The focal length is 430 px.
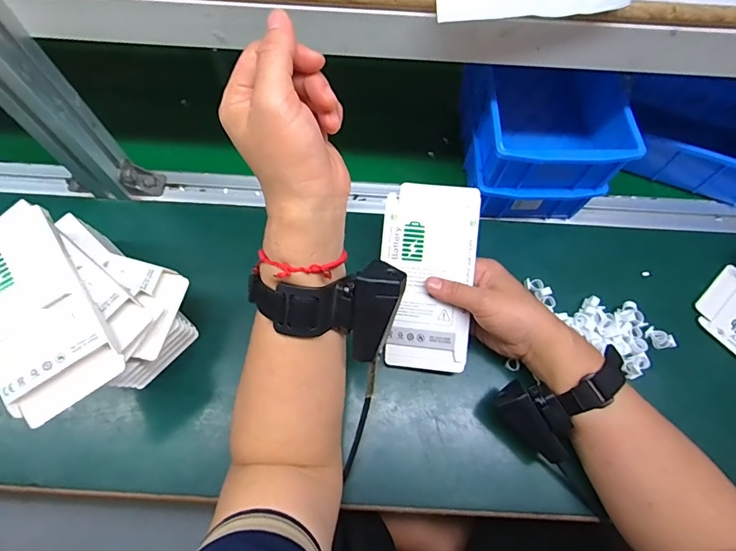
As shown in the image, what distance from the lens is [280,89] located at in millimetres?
233

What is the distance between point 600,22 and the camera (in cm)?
30.8

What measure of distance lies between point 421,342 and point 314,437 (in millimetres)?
139

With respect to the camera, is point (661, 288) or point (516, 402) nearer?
point (516, 402)

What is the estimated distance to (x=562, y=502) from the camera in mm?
384

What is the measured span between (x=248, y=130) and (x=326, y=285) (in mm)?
108

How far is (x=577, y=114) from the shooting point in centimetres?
47.2

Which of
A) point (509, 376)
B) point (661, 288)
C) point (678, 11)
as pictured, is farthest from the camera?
point (661, 288)

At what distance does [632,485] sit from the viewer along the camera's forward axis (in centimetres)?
33.8

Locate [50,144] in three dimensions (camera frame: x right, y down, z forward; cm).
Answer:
(-29.5, -12.2, 40.0)

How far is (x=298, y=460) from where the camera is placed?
12.24 inches

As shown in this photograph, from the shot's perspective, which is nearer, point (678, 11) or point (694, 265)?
point (678, 11)

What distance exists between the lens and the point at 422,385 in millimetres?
419

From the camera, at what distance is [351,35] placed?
1.103 feet

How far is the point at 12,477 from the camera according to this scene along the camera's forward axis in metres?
0.377

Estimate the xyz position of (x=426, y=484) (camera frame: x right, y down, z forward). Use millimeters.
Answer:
(52, 187, 385)

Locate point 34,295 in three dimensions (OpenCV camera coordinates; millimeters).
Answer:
(-246, 15, 318)

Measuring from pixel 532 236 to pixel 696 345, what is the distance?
0.196 metres

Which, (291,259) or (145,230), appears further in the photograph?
(145,230)

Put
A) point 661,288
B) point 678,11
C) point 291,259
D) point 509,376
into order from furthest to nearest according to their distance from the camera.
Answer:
point 661,288 > point 509,376 > point 678,11 > point 291,259

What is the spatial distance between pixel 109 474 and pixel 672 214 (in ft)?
2.095

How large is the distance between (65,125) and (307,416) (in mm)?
334

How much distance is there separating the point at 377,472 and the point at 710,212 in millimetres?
481
